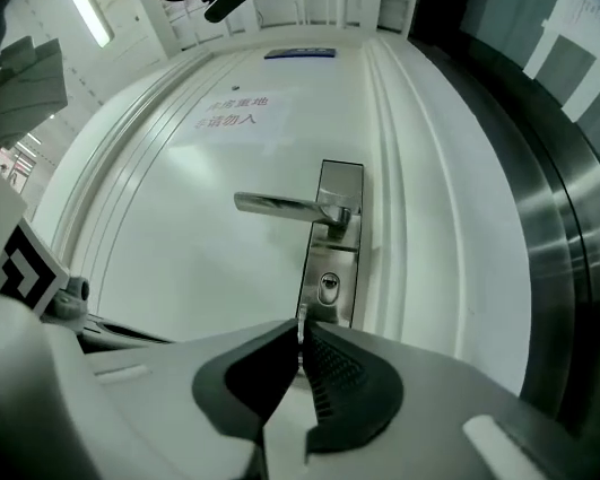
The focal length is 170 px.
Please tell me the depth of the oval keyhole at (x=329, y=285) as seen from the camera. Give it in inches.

8.0

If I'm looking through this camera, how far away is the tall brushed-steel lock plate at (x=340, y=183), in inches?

10.2

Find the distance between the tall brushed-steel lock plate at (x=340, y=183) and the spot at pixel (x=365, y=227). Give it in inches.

3.4

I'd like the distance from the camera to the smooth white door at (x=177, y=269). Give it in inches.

9.4

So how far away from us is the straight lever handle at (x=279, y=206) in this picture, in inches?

6.5

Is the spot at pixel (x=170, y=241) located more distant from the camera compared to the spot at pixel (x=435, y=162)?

Yep.

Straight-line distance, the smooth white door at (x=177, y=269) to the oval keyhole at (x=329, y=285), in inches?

9.1

